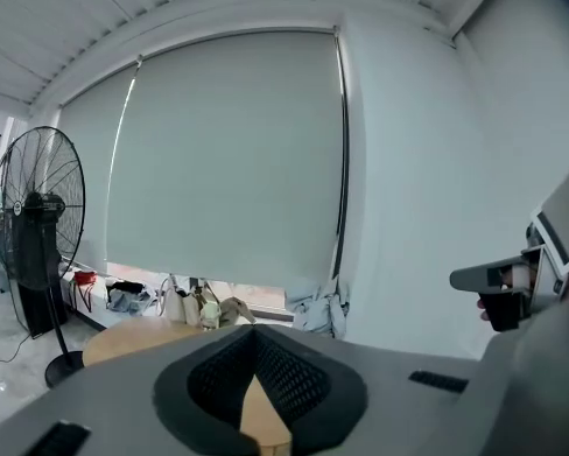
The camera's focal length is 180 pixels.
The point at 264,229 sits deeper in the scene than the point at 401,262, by 25 centimetres.
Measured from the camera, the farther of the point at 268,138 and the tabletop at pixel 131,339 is the point at 268,138.
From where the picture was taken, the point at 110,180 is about 100 centimetres away.
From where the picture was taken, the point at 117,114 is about 99 centimetres away.
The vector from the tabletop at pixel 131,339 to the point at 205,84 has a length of 164 centimetres.
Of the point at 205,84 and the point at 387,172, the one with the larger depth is the point at 205,84.
